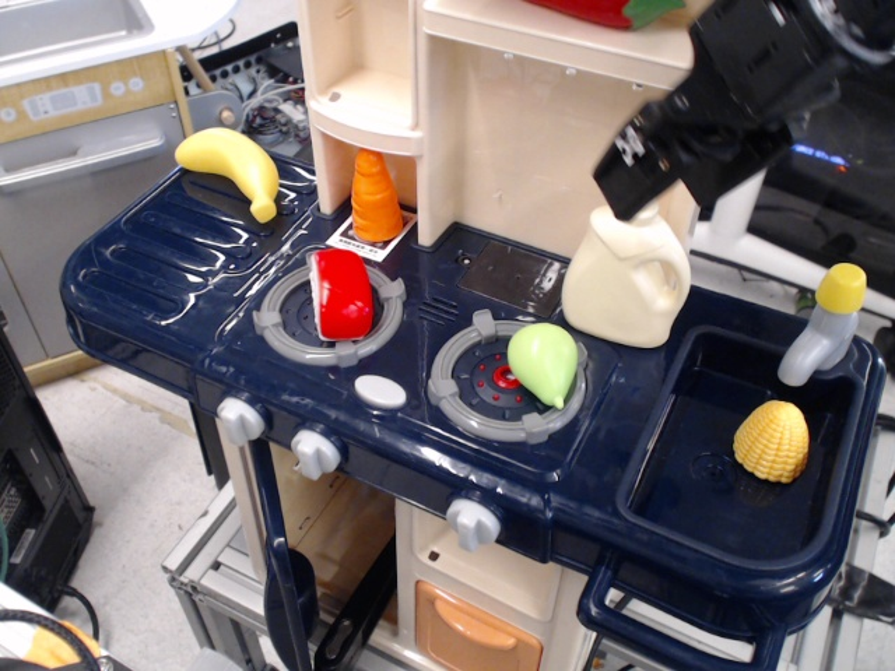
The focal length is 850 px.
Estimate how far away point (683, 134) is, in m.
0.312
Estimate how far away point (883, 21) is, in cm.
27.3
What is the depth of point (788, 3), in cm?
29.2
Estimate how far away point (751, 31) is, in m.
0.306
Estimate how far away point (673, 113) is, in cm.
29.7
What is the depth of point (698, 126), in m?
0.329
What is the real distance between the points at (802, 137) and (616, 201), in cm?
8.2
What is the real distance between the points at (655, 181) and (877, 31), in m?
0.087
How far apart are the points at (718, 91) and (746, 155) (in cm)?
6.3
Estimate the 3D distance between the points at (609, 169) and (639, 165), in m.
0.027
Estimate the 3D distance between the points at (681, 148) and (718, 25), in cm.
4.9
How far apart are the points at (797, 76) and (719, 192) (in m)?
0.090
